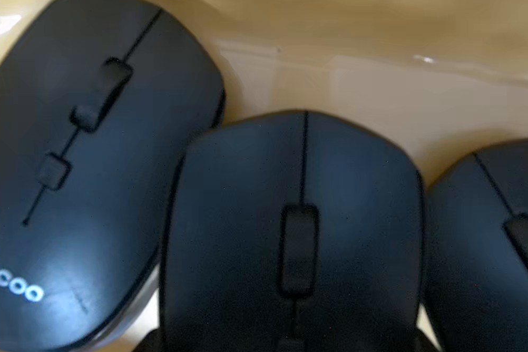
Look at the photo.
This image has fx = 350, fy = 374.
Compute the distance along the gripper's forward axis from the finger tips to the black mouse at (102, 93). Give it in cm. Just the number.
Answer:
1.9
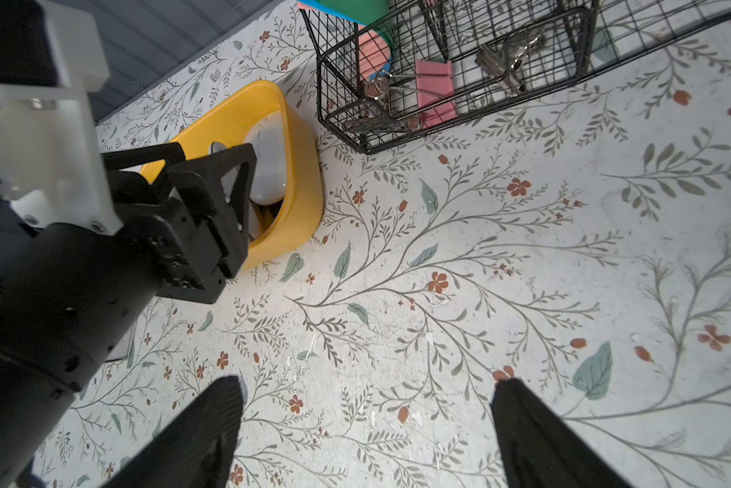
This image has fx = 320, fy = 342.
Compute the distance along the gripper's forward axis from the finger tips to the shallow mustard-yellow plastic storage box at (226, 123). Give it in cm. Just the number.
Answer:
29.0
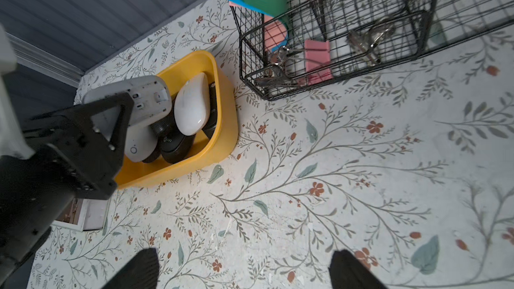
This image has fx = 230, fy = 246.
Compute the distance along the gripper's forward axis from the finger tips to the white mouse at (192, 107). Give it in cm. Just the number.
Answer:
24.1
